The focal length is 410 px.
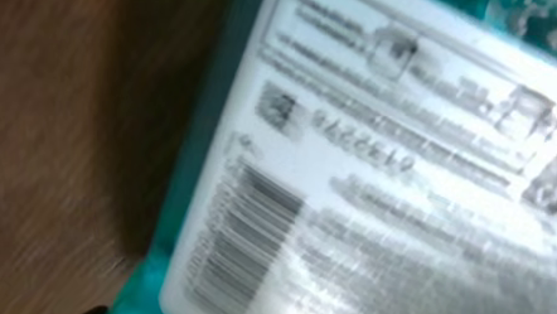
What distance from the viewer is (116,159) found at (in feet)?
0.28

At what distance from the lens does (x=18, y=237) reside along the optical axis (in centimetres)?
9.9

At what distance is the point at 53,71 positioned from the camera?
0.260ft

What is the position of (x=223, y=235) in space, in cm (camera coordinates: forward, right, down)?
(6.6, -0.9, 1.3)

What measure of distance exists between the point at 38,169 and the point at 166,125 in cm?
3.2

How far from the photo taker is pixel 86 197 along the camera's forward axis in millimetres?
92

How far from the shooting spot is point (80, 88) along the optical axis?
0.264 feet

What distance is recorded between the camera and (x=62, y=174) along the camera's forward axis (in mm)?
90

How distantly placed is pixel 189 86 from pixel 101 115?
0.064ft

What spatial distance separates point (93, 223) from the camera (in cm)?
9.5

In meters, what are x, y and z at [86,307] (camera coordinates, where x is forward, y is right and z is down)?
(0.108, -0.051, 0.040)

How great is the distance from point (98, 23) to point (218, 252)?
46 mm

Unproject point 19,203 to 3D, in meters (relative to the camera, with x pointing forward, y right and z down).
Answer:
(0.094, -0.059, 0.011)

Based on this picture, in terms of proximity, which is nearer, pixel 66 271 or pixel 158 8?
pixel 158 8

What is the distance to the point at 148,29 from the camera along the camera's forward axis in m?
0.07

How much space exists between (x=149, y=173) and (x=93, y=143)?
0.01 metres

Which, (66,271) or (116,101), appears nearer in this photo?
(116,101)

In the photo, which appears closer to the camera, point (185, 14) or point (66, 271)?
point (185, 14)

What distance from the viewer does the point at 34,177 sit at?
0.09 metres

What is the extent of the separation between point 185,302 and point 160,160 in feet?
0.10
